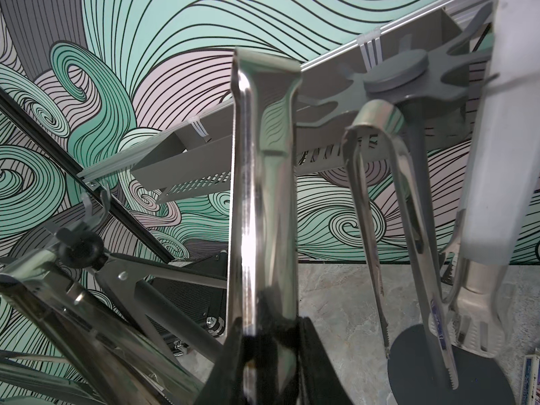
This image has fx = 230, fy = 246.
In this image, the depth of the surface at <300, 24> is roughly 277 millimeters.
From the lens, the surface at <225, 80> is about 359 millimeters away.
The range from the camera to the surface at <238, 76> is 93 millimeters.
The depth of the surface at <10, 18> is 427 millimeters.
Between the surface at <184, 201> and the surface at <51, 329>, the nearer to the camera turns out to be the surface at <51, 329>.
